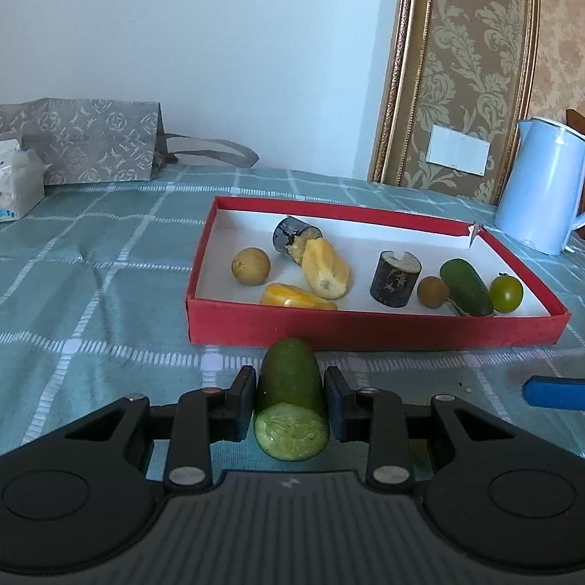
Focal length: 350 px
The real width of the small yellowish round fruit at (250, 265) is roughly 3.0 centimetres.
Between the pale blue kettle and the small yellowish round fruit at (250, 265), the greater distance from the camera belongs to the pale blue kettle.
